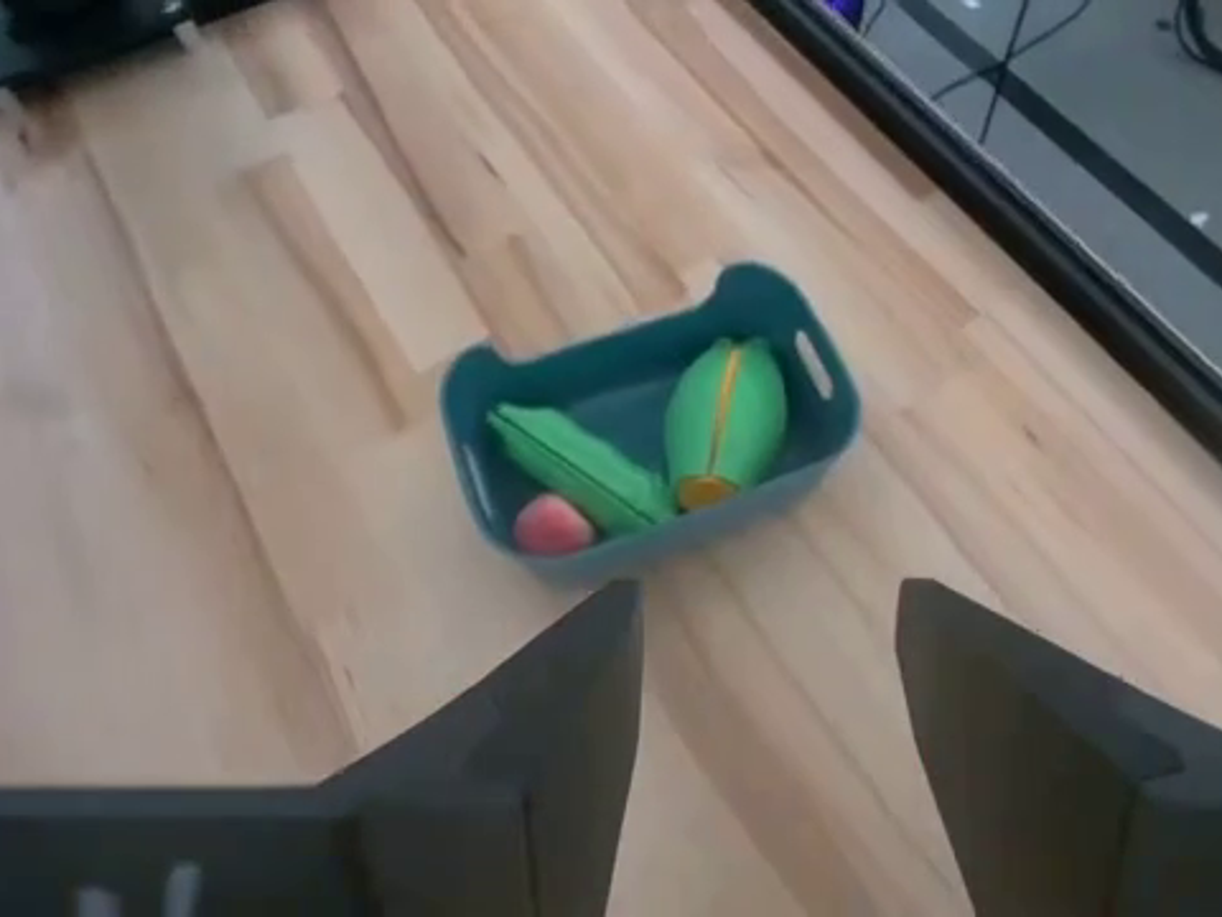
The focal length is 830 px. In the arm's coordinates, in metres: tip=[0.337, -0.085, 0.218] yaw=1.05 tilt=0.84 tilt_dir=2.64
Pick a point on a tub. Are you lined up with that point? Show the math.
Tub: at (653, 421)
Where the gripper would land, going straight down: (743, 795)
Error right in the picture ≈ -0.039 m
Error up in the picture ≈ 0.162 m
Picture right, in the arm's axes = (cos(yaw), sin(yaw)) = (cos(1.05), sin(1.05)) = (0.498, 0.867)
Picture up, in the arm's axes = (-sin(yaw), cos(yaw)) = (-0.867, 0.498)
Move = error right * picture right + error up * picture up = -0.039 * (0.498, 0.867) + 0.162 * (-0.867, 0.498) = (-0.160, 0.047) m
Goal = tip + move = (0.337, -0.085) + (-0.160, 0.047) = (0.177, -0.038) m
Distance to move = sqrt((-0.160)^2 + 0.047^2) = 0.167 m
Lined up (within 0.02 m)? 0.167 >= 0.02, so no
